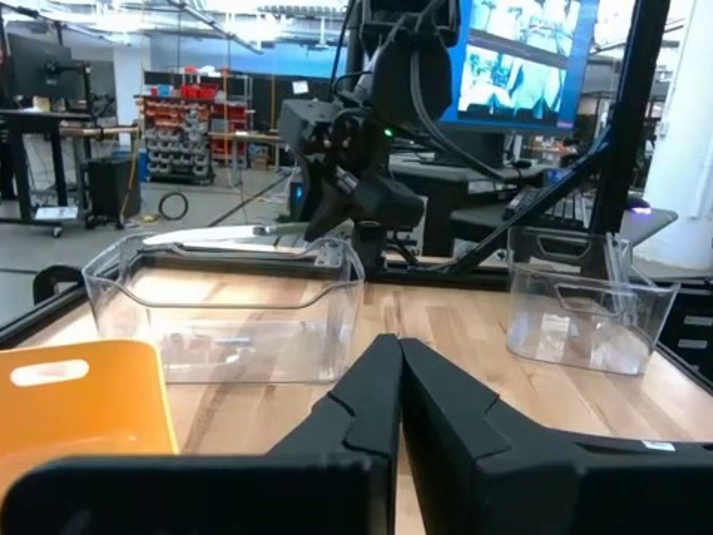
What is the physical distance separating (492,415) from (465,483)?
0.42 inches

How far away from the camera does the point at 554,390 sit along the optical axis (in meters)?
0.386

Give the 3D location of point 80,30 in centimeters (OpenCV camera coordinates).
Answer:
(-227.7, -195.7, 394.5)

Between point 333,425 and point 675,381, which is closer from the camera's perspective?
point 333,425

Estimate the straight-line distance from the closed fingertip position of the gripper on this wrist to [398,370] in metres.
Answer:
0.023

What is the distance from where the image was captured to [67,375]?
0.317m

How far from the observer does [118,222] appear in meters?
3.309

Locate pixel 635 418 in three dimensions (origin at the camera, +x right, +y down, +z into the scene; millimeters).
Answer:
(208, 113, 356)

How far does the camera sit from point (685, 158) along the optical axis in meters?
3.194

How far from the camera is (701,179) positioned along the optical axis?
314.8cm

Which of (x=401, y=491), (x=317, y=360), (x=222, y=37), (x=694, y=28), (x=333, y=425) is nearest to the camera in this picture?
(x=333, y=425)

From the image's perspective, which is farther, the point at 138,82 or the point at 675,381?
the point at 138,82

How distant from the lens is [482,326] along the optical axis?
1.578ft

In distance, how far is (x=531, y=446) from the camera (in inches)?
2.35

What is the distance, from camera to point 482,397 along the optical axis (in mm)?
75

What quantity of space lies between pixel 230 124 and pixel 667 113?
3.300 meters

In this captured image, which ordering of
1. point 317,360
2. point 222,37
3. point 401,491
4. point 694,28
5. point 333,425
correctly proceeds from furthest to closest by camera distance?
point 222,37 > point 694,28 > point 317,360 > point 401,491 > point 333,425

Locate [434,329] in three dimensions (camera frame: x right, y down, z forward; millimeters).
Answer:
(77, 61, 474)

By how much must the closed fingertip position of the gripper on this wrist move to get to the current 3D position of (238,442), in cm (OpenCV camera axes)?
(-8.8, 9.6, 20.7)

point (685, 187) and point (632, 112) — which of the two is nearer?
point (632, 112)

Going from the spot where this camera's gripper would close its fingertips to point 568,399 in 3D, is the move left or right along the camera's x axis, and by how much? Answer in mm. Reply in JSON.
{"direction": "right", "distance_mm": 157}

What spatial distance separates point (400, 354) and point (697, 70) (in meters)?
3.901

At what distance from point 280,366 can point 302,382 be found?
0.090 ft

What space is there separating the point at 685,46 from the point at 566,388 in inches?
144.01

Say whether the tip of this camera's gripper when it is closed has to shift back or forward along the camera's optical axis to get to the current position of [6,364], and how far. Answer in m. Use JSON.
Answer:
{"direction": "forward", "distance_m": 0.191}

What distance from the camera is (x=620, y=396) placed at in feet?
1.249

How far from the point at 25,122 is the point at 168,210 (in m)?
0.997
